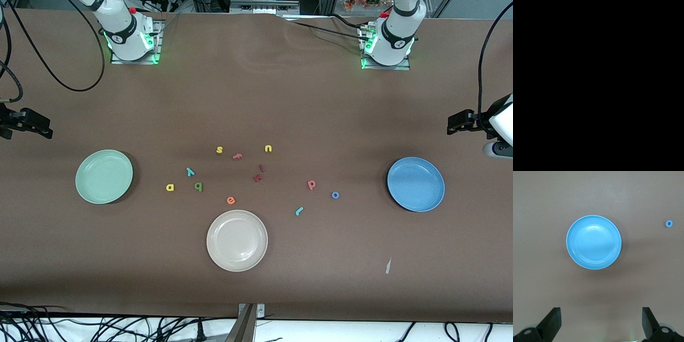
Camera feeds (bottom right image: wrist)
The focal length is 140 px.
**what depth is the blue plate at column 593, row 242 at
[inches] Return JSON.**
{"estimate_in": 20.4}

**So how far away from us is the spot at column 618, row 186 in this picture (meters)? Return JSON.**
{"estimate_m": 0.467}

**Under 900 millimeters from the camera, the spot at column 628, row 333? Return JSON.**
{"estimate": true}

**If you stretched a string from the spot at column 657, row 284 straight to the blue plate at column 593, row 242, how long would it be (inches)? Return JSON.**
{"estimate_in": 12.1}

